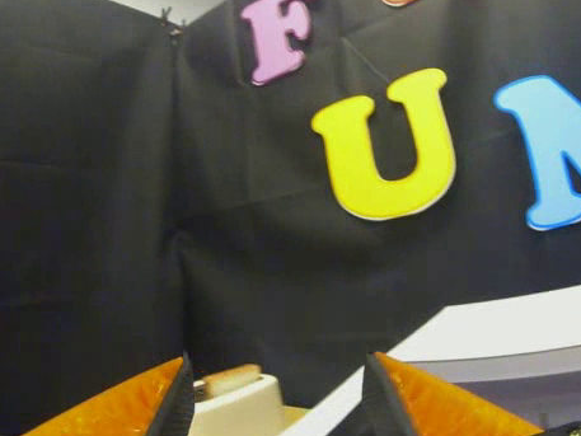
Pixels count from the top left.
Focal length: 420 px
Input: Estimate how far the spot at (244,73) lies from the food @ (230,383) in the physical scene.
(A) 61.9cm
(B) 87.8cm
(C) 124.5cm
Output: (B)
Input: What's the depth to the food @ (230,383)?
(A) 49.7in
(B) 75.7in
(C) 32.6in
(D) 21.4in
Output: (D)
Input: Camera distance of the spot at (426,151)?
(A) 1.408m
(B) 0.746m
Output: (B)
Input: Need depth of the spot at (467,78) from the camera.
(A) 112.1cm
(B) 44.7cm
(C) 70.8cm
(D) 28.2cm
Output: (C)
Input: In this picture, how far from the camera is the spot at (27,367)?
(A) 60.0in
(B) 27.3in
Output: (B)
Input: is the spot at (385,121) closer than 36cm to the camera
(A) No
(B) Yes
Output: (A)
